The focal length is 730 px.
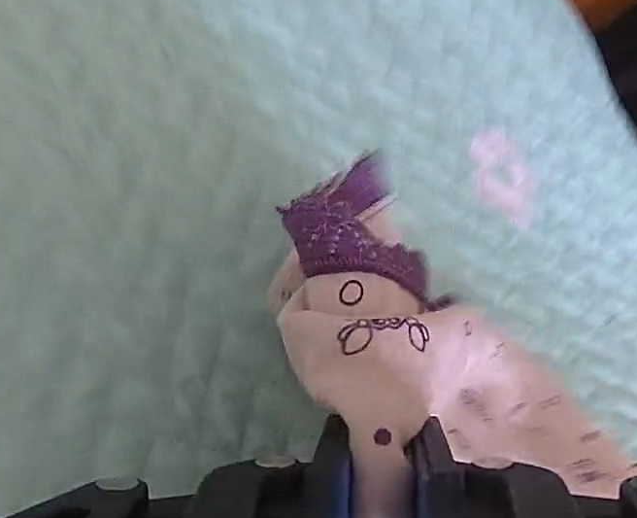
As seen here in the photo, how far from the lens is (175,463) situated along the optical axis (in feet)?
0.615

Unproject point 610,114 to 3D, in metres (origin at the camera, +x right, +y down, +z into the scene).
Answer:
(0.181, -0.091, 0.419)

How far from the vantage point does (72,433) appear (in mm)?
176

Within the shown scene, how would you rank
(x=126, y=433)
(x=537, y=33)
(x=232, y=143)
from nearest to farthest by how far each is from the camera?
(x=126, y=433) → (x=232, y=143) → (x=537, y=33)

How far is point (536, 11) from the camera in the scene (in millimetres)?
422

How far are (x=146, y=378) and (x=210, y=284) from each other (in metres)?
0.038

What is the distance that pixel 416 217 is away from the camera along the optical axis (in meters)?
0.282

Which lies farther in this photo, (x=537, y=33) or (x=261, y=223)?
(x=537, y=33)

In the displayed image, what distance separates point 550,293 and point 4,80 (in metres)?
0.238

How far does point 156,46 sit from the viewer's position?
0.804 ft

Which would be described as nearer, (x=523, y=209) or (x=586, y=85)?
(x=523, y=209)

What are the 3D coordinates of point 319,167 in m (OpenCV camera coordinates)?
(0.000, -0.033, 0.264)

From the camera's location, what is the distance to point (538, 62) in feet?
1.287

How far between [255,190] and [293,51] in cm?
7.4

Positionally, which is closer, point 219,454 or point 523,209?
point 219,454

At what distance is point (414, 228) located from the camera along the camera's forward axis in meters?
0.278

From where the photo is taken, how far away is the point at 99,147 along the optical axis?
0.706ft

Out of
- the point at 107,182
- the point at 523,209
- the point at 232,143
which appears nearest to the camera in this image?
the point at 107,182

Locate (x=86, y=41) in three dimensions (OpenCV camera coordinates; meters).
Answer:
(-0.079, -0.073, 0.228)

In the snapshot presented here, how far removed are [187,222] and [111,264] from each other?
0.031 metres

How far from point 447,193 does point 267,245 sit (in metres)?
0.097

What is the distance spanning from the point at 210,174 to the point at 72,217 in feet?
0.171

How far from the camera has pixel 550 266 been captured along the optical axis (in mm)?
319
